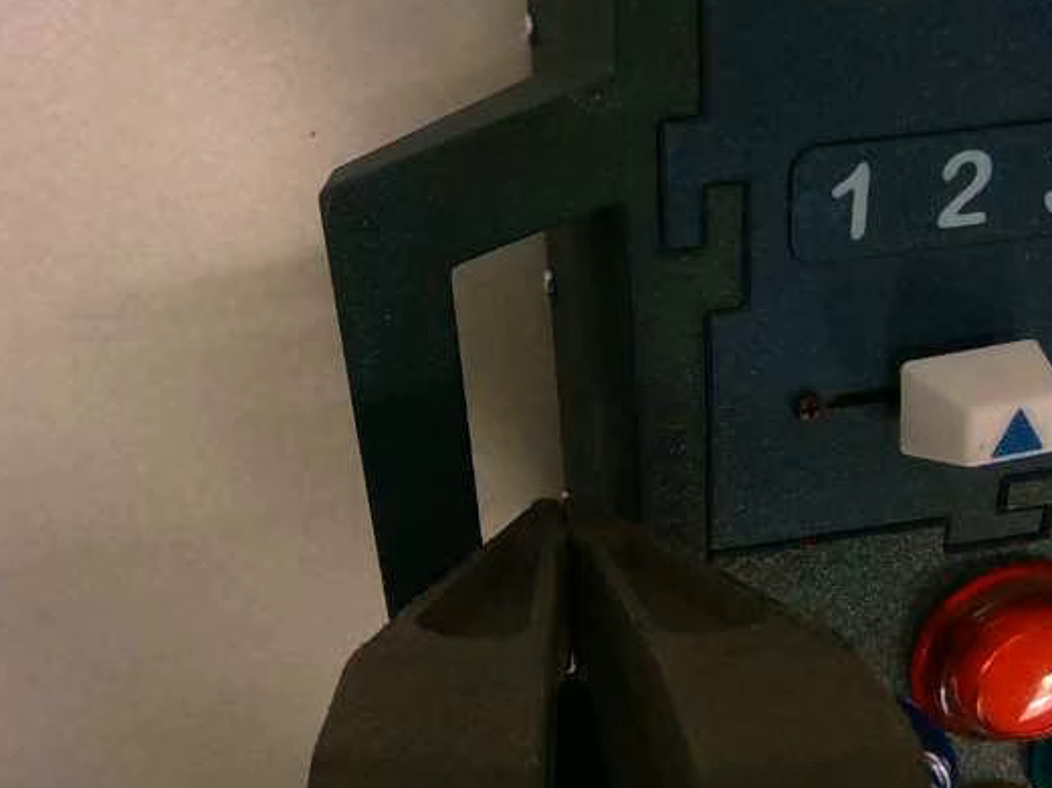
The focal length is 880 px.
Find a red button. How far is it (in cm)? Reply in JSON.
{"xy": [1010, 651], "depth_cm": 13.4}
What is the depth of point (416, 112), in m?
0.19
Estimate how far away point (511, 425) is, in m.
0.21
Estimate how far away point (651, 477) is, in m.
0.12
